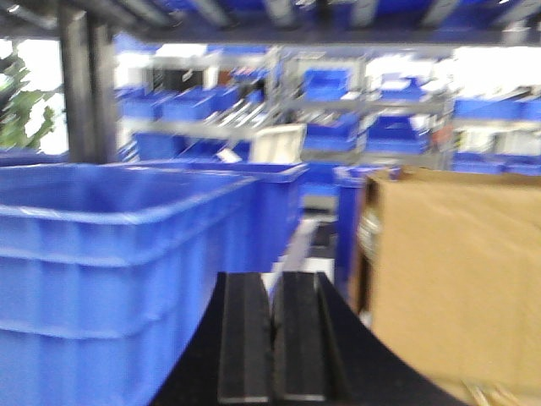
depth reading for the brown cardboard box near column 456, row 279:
0.328 metres.
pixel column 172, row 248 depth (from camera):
0.315 metres.
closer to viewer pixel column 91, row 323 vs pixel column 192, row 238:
Pixel column 91, row 323.
